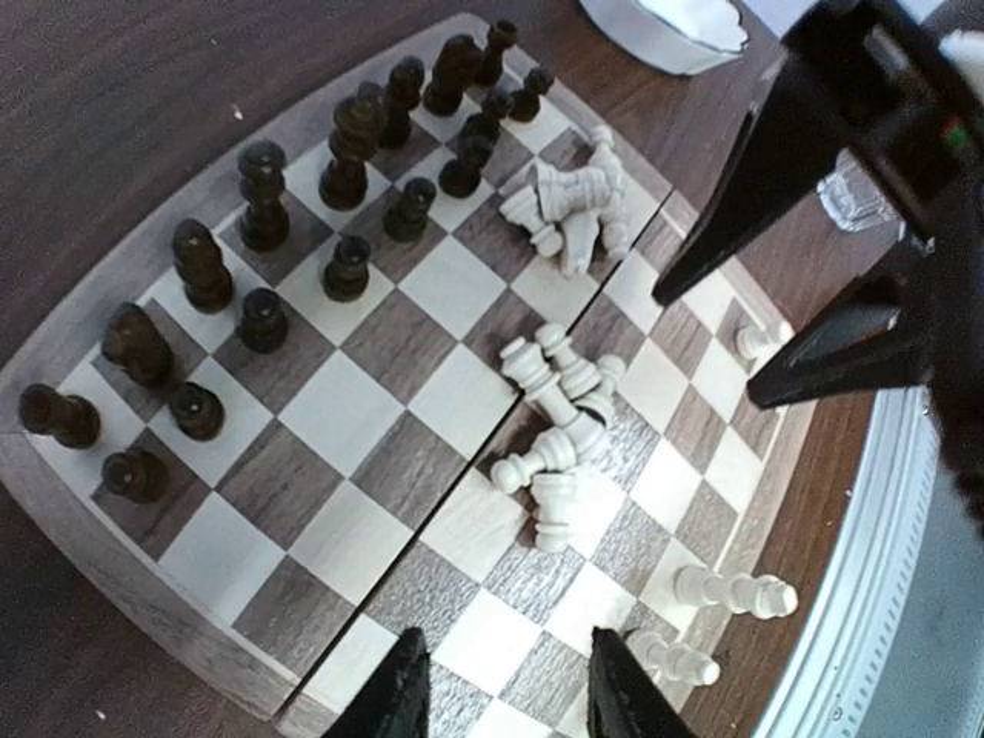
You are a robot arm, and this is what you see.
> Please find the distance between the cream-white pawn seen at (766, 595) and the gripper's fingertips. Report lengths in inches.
4.4 inches
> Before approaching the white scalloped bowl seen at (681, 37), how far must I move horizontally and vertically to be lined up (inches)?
4.2 inches right, then 6.9 inches up
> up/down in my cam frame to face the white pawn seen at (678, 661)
Down
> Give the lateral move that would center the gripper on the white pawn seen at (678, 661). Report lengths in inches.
2.3 inches right
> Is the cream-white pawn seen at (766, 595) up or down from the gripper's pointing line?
Down
